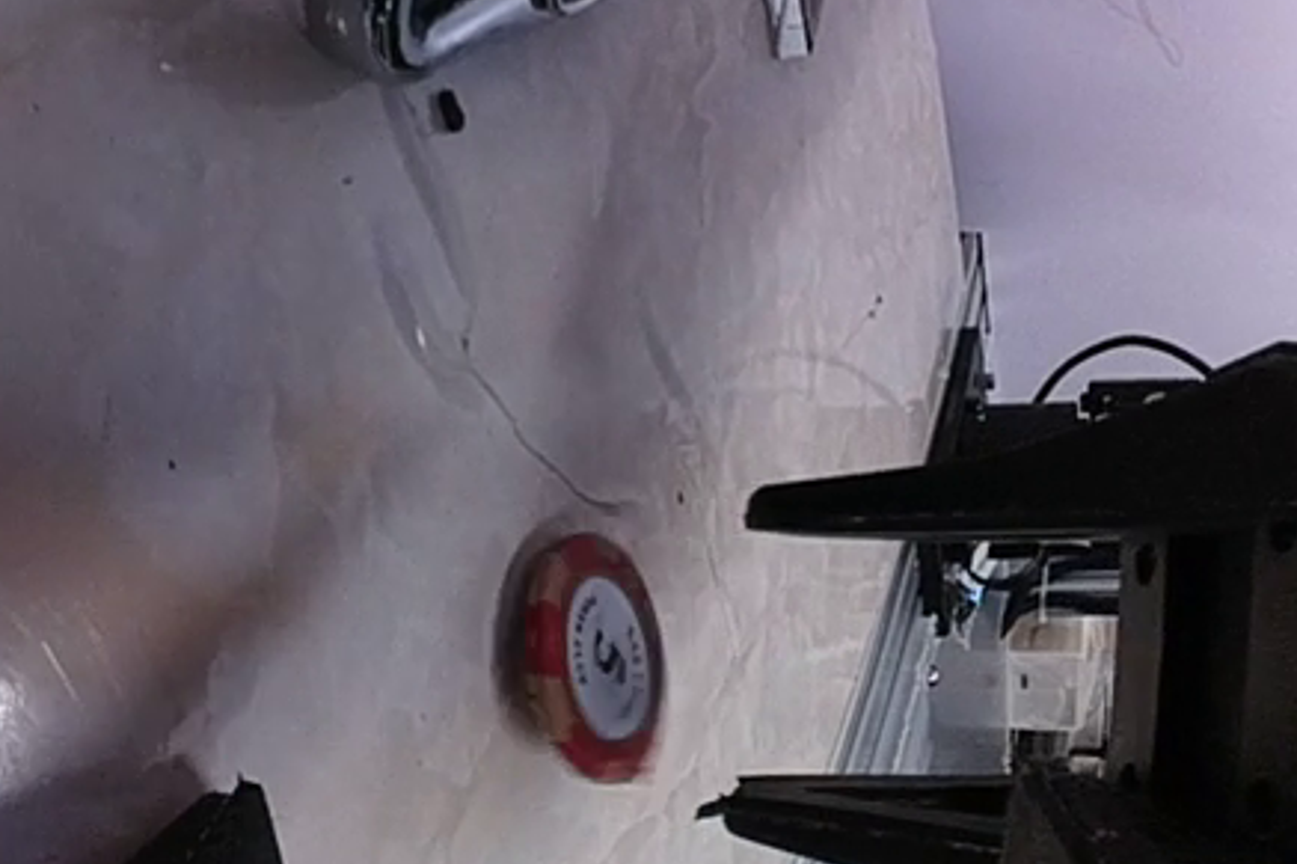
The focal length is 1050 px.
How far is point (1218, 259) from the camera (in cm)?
62.6
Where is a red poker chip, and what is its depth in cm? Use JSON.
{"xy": [592, 669], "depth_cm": 15.3}
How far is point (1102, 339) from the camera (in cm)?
68.0
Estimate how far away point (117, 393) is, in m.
0.089
